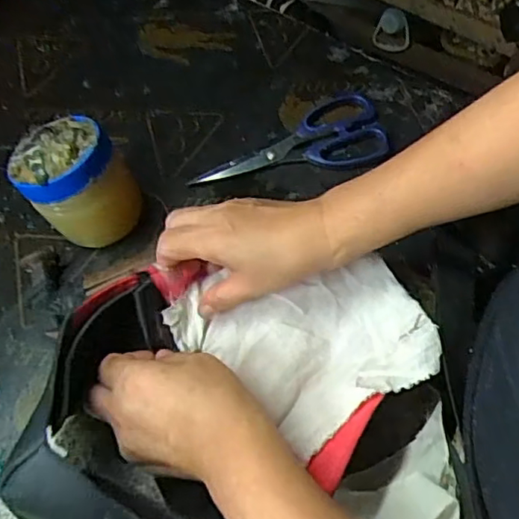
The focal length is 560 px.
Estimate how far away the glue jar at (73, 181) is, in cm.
46.9
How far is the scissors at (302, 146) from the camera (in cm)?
54.8
